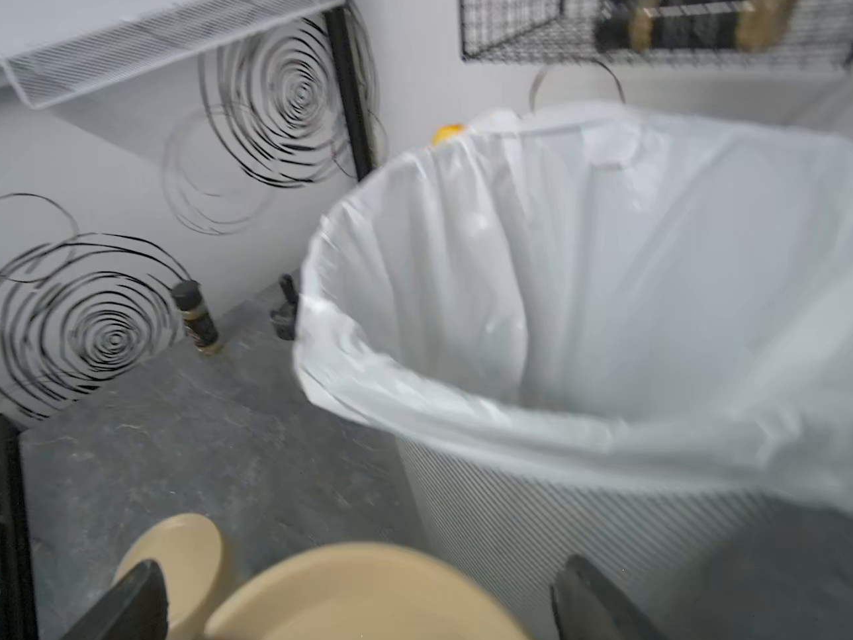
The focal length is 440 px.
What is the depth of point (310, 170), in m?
0.838
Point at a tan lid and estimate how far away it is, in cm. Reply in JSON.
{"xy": [185, 544], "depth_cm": 32.3}
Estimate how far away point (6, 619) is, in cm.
42.4
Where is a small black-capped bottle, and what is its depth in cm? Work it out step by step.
Pixel: (185, 293)
Endpoints: (181, 281), (211, 354)
Apparent span = sqrt((211 - 181)**2 + (354 - 281)**2) = 79 px
Physical span ~ 11.2 cm
Depth = focal length * physical span / apparent span = 440 * 11.2 / 79 = 62.4 cm
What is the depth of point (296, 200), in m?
0.842
